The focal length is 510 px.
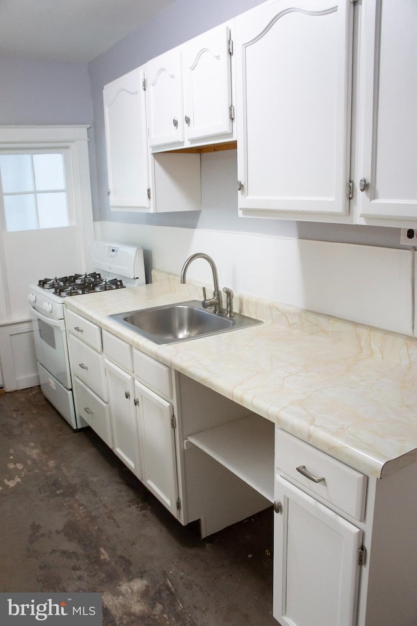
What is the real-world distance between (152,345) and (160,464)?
0.55 metres

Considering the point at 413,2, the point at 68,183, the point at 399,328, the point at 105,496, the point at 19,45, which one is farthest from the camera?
the point at 68,183

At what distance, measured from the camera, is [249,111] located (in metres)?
1.88

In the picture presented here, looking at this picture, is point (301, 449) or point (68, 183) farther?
point (68, 183)

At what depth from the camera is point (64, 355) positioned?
318 centimetres

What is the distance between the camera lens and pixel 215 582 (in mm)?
2006

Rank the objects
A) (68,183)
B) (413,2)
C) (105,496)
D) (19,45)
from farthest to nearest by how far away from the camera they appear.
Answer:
(68,183) > (19,45) > (105,496) > (413,2)

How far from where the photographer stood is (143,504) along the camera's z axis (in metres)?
2.51

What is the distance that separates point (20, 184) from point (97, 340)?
5.97 feet

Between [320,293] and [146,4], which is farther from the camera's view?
[146,4]

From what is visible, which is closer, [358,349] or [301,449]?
[301,449]

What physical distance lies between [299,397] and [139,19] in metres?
2.61

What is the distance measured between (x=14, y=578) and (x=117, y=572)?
410 millimetres

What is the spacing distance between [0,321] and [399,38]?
11.0 feet

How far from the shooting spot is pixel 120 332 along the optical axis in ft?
7.79

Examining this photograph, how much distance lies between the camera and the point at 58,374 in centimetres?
336

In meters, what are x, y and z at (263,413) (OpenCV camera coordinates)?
(0.16, 0.30, 1.51)

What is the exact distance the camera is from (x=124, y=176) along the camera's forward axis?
2.94 m

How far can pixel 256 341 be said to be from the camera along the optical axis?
7.01 feet

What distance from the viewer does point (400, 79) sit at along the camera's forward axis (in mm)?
1337

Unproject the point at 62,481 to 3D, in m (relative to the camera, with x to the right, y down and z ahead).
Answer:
(-0.79, 0.90, 2.75)

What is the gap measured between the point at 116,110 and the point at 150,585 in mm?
2402

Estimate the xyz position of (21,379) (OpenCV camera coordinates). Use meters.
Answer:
(-1.46, 0.52, 3.99)
